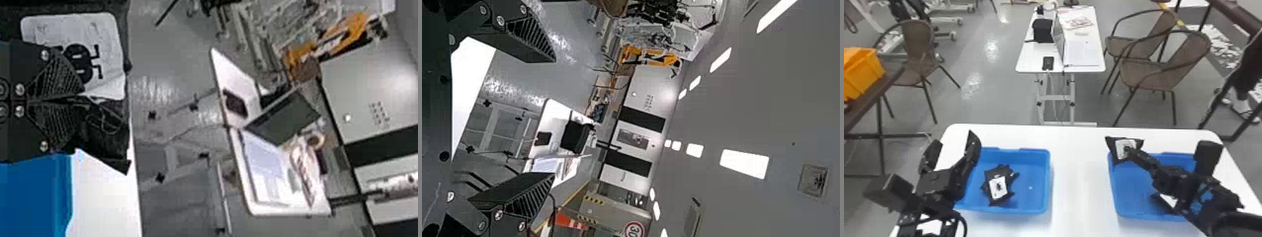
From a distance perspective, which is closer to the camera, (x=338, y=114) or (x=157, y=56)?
(x=157, y=56)

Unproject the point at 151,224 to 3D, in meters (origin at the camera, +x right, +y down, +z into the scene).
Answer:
(-0.294, 0.534, 1.653)

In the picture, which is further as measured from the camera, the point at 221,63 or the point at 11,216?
the point at 221,63

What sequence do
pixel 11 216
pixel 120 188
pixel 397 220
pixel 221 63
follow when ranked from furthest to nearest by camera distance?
1. pixel 397 220
2. pixel 221 63
3. pixel 120 188
4. pixel 11 216

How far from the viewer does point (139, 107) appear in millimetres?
1907

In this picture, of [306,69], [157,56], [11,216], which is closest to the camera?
[11,216]

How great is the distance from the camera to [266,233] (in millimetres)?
2866

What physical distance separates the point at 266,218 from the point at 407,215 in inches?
209.72

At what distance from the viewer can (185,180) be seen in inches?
80.78

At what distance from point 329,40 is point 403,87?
2278 mm

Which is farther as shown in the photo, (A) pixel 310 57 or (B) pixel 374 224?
(B) pixel 374 224

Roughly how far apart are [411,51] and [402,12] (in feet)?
2.855

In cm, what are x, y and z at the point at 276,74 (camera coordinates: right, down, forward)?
(102.4, -69.0, 500.5)

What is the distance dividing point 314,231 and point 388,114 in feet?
13.678

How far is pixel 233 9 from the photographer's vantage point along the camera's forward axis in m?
4.283

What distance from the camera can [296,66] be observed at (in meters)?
6.081

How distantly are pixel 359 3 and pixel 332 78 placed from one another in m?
2.111

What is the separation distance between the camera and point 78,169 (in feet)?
1.338

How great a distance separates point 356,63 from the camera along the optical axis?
293.24 inches

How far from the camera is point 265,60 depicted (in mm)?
4782

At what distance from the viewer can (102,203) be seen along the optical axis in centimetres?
42.4

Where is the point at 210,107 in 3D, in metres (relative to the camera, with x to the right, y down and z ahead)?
(0.000, -0.089, 2.695)

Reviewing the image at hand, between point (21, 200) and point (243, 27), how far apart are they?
4.431 metres
